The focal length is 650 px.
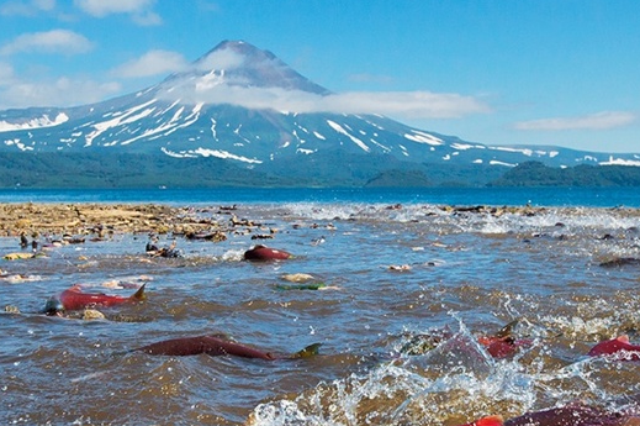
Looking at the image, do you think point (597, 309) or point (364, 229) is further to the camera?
point (364, 229)

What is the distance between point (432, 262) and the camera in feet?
44.0

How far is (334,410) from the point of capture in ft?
14.0

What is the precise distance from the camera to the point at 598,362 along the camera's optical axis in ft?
17.6

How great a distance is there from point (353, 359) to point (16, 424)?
8.87 ft

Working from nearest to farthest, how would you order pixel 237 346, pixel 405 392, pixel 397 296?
pixel 405 392
pixel 237 346
pixel 397 296

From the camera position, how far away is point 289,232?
76.7ft

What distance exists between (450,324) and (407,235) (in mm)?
14580

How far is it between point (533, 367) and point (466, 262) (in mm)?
8371

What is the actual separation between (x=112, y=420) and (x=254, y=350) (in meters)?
1.84

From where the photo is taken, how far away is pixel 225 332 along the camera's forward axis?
6.75 metres

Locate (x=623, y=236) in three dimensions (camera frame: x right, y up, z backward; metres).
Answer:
(9.87, -0.76, -20.71)

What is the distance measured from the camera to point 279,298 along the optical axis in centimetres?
886

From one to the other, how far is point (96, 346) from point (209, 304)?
2492mm

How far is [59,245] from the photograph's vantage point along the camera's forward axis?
54.7ft

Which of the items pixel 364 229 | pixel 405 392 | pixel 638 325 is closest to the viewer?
pixel 405 392

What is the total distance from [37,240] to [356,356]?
14.4 meters

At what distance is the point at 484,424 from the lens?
11.2 feet

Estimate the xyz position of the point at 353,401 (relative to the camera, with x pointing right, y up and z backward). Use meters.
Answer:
(0.23, -1.31, -4.43)

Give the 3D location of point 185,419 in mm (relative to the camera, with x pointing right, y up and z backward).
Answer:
(-866, -1333, -4186)

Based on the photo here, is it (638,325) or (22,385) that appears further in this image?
(638,325)

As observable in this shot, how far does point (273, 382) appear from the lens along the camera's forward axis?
503 cm

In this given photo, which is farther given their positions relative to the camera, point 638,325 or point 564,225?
point 564,225
